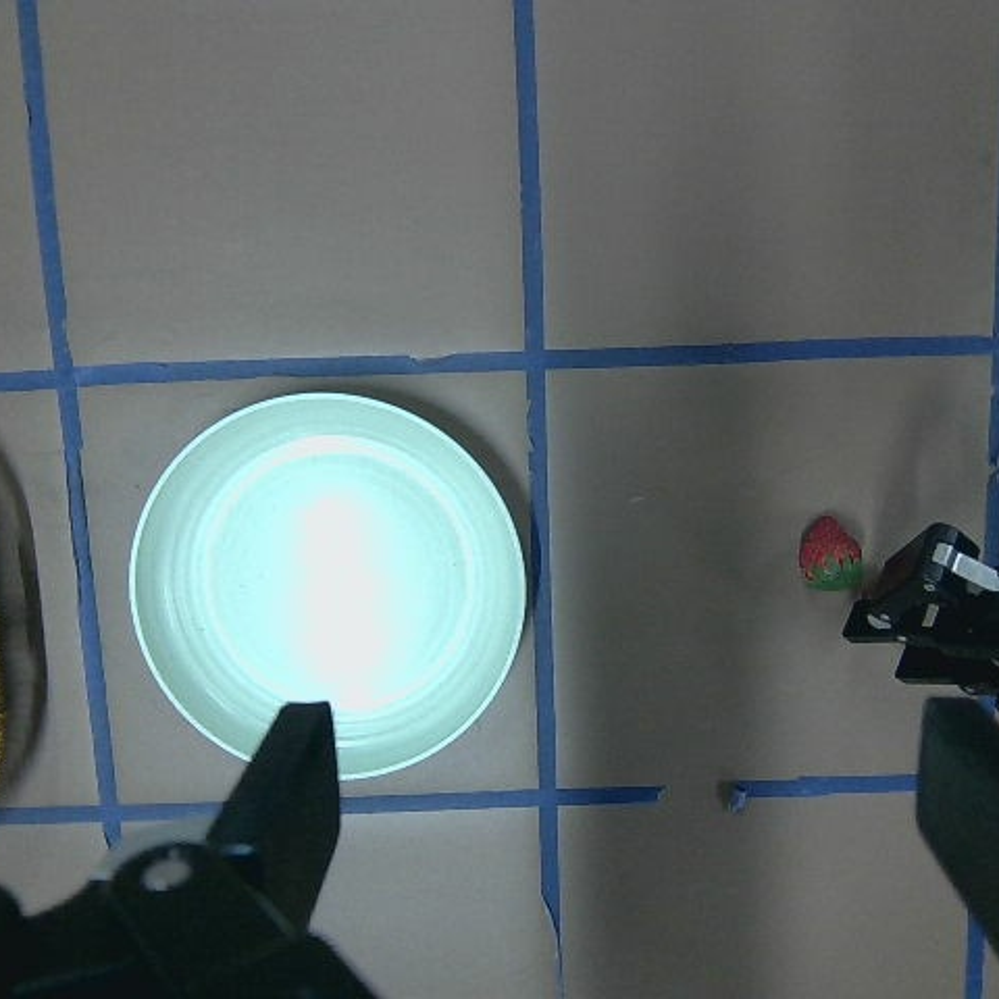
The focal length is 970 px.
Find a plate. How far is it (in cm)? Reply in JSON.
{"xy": [327, 550], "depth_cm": 49.8}
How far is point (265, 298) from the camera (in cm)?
48.4
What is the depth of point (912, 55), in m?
0.472
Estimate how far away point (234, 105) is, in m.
0.470
